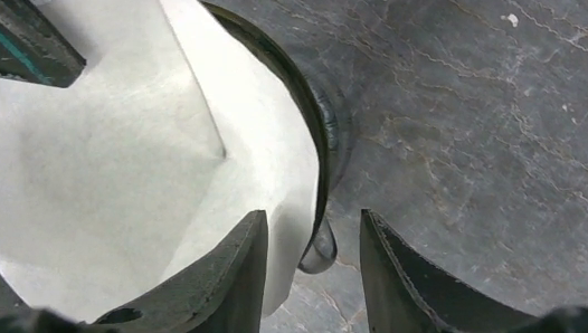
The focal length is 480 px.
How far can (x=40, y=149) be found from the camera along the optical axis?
14.7 centimetres

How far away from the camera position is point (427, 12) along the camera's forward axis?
0.298 meters

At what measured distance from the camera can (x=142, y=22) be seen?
136 millimetres

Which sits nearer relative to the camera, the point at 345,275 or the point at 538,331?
the point at 538,331

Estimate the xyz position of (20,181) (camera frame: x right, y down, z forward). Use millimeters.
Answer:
(-81, 4, 147)

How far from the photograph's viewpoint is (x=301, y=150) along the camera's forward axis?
0.128m

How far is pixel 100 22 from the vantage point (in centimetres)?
13.6

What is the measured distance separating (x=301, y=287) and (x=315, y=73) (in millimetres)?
149

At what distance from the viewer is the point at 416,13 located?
29.8 centimetres

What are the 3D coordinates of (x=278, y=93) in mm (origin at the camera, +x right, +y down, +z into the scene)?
(-4, -19, 124)

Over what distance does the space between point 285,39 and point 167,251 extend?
0.622 ft

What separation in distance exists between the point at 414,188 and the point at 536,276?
0.102m

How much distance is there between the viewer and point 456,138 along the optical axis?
0.307m

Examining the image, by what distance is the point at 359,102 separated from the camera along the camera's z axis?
12.29 inches

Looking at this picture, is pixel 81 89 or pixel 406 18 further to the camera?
pixel 406 18

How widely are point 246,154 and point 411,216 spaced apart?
0.199 m

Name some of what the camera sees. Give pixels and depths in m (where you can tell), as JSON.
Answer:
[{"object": "filter", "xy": [115, 165], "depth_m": 0.154}, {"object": "dripper", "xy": [325, 138]}]

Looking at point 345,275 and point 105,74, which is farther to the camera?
point 345,275
